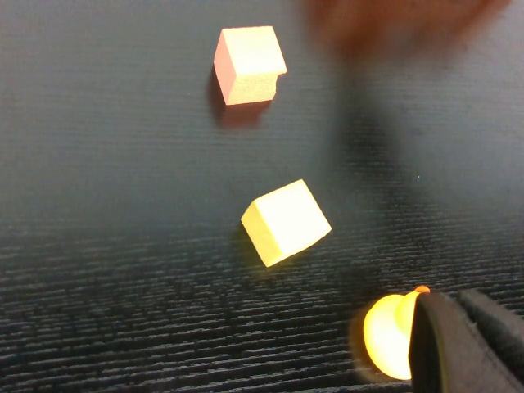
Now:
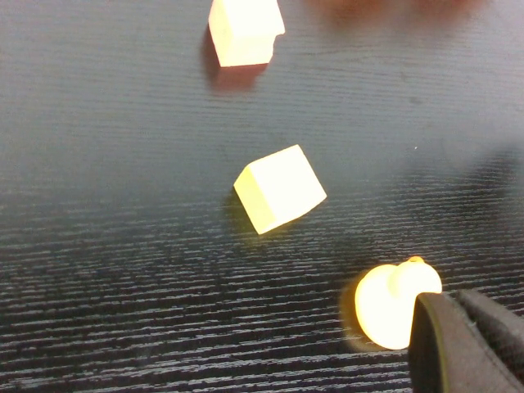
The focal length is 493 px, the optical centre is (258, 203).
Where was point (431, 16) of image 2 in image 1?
[429, 49]
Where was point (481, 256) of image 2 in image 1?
[488, 283]
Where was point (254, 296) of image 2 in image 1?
[263, 329]
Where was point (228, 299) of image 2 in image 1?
[238, 332]
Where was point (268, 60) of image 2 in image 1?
[271, 98]
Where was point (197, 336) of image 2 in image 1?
[209, 371]
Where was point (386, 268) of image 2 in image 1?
[393, 298]
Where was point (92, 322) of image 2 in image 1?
[105, 359]
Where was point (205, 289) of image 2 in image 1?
[215, 323]
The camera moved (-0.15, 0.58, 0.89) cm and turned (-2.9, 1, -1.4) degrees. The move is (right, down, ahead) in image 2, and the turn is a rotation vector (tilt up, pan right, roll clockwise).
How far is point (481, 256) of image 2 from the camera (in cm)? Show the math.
Match in image 1: (488, 283)
Lens distortion: small
With the camera's turn undone = (488, 283) rotated by (2.9, -1, 1.4) degrees = (474, 262)
Shift in x = 474 − 481 = -7 px, too small to triangulate
Estimated depth ≈ 35.6 cm
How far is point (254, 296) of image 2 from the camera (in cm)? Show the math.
Match in image 1: (263, 329)
Lens distortion: small
With the camera's turn undone = (263, 329) rotated by (2.9, -1, 1.4) degrees = (252, 303)
Shift in y = 303 − 296 = 7 px, too small to triangulate
Estimated depth ≈ 29.7 cm
